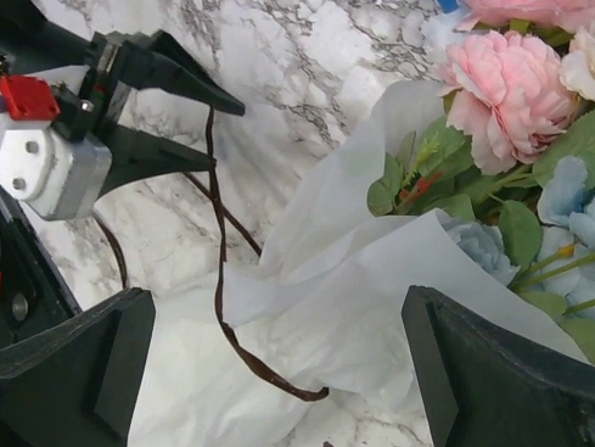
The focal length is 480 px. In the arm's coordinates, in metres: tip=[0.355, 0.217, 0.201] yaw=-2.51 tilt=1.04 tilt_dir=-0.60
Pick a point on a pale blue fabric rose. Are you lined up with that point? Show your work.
Pale blue fabric rose: pixel (478, 239)
Going straight down, the gripper lands at: (433, 284)
Error right in the image ≈ 0.039 m
Error up in the image ≈ 0.023 m
Image right, in the arm's axes = (cos(yaw), sin(yaw)) = (cos(-2.51), sin(-2.51)) = (-0.807, -0.590)
Image up, in the arm's axes = (-sin(yaw), cos(yaw)) = (0.590, -0.807)
Move = error right × image right + error up × image up = 0.039 × (-0.807, -0.590) + 0.023 × (0.590, -0.807) = (-0.018, -0.042) m
Goal = tip + move = (0.355, 0.217) + (-0.018, -0.042) = (0.337, 0.175) m
Length of the move = √((-0.018)² + (-0.042)²) = 0.046 m
Lined up (within 0.02 m)? 0.046 ≥ 0.02, so no
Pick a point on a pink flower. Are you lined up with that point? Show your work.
Pink flower: pixel (514, 105)
Going straight down, the gripper lands at: (433, 284)
Error right in the image ≈ 0.060 m
Error up in the image ≈ 0.085 m
Image right, in the arm's axes = (cos(yaw), sin(yaw)) = (cos(-2.51), sin(-2.51)) = (-0.807, -0.590)
Image up, in the arm's axes = (-sin(yaw), cos(yaw)) = (0.590, -0.807)
Move = error right × image right + error up × image up = 0.060 × (-0.807, -0.590) + 0.085 × (0.590, -0.807) = (0.002, -0.104) m
Goal = tip + move = (0.355, 0.217) + (0.002, -0.104) = (0.357, 0.113) m
Length of the move = √(0.002² + (-0.104)²) = 0.104 m
Lined up (within 0.02 m)? 0.104 ≥ 0.02, so no
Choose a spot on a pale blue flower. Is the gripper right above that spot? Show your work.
Pale blue flower: pixel (562, 196)
Going straight down, the gripper lands at: (433, 284)
Error right in the image ≈ 0.078 m
Error up in the image ≈ 0.039 m
Image right, in the arm's axes = (cos(yaw), sin(yaw)) = (cos(-2.51), sin(-2.51)) = (-0.807, -0.590)
Image up, in the arm's axes = (-sin(yaw), cos(yaw)) = (0.590, -0.807)
Move = error right × image right + error up × image up = 0.078 × (-0.807, -0.590) + 0.039 × (0.590, -0.807) = (-0.040, -0.077) m
Goal = tip + move = (0.355, 0.217) + (-0.040, -0.077) = (0.315, 0.140) m
Length of the move = √((-0.040)² + (-0.077)²) = 0.087 m
Lined up (within 0.02 m)? 0.087 ≥ 0.02, so no
